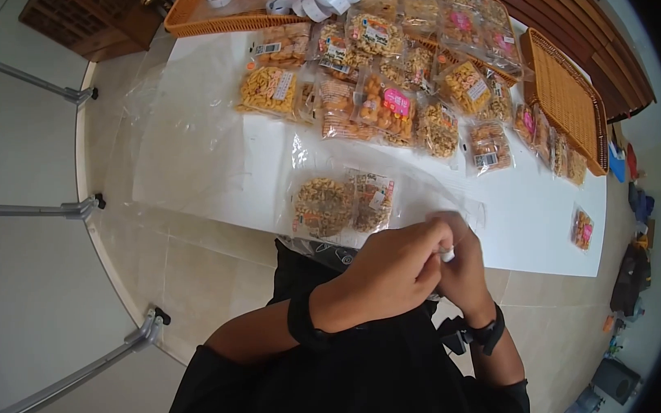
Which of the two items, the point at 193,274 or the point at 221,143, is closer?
the point at 221,143

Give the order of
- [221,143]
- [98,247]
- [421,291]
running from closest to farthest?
[421,291]
[221,143]
[98,247]

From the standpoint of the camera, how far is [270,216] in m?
0.36

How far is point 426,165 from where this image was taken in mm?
358

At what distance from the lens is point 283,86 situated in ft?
1.02

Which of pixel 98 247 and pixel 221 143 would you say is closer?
pixel 221 143

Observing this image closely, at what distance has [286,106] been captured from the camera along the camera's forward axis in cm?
31.5

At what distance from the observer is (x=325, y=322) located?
22.4 cm

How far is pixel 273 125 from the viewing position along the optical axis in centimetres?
36.2

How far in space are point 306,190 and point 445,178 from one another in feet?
0.70

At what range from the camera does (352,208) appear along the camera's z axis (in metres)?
0.32

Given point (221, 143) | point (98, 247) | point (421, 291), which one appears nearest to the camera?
point (421, 291)

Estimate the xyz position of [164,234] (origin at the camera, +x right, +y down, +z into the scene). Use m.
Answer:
(-0.868, 0.148, 1.106)

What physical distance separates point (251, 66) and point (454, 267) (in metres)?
0.38

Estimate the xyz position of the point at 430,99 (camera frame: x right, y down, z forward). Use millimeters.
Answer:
(156, -161, 339)

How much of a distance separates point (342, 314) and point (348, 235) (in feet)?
0.40

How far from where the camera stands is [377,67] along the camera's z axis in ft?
0.99

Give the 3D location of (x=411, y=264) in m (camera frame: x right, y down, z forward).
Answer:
(0.072, 0.050, 0.208)

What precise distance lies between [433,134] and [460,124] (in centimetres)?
9.3

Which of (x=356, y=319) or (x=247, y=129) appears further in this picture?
(x=247, y=129)

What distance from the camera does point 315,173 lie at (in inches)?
14.00

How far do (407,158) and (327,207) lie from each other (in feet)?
0.47

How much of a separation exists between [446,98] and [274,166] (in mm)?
284
